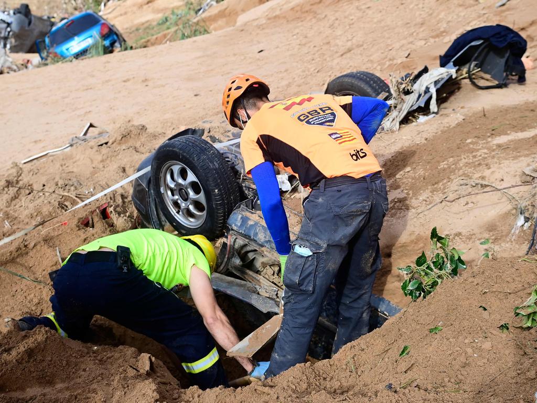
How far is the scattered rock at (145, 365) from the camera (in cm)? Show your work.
Edge pixels: (145, 353), (145, 374)
Real span ≈ 13.9 cm
Apparent span = 374 - 353 = 21 px
Focal length ≈ 490 px
Distance = focal length * real span / apparent span = 490 * 13.9 / 21 = 324.3 cm
